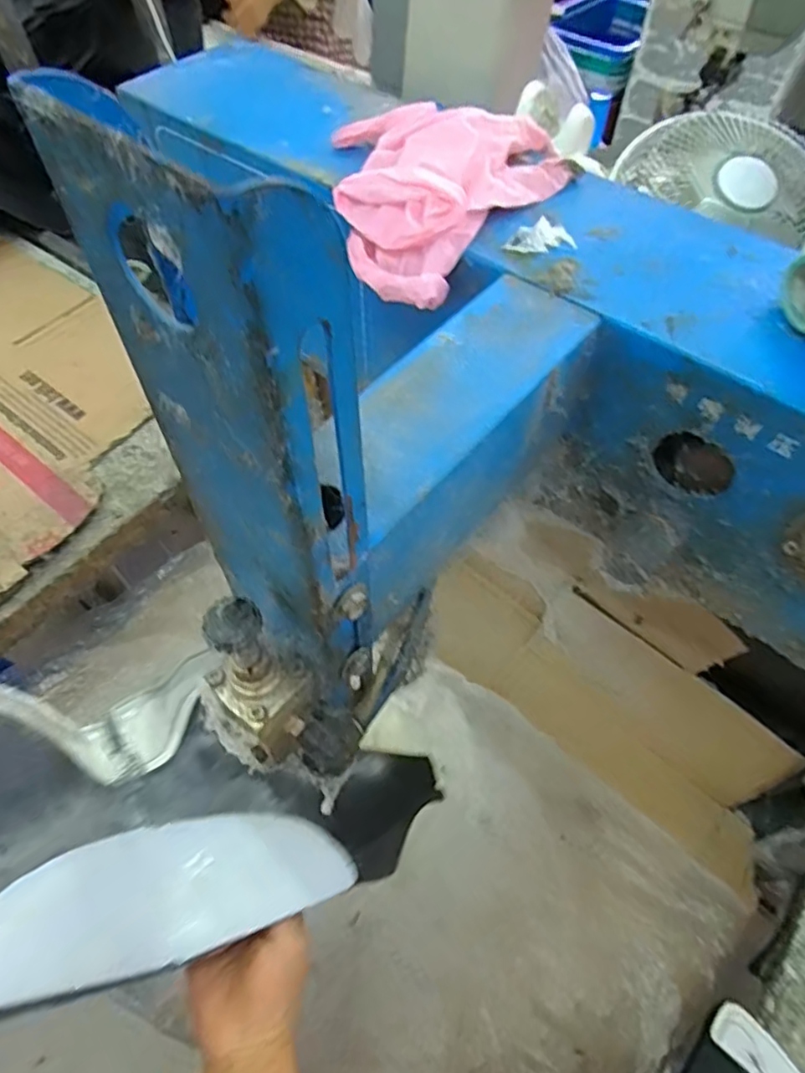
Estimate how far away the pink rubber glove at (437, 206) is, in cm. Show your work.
Edges: (335, 186), (565, 186)
True size ≈ 12.3 cm
Size in pixels = 565 − 335 = 230 px
Focal length ≈ 620 px
Depth = focal length × true size ÷ size in pixels = 620 × 12.3 ÷ 230 = 33.2 cm
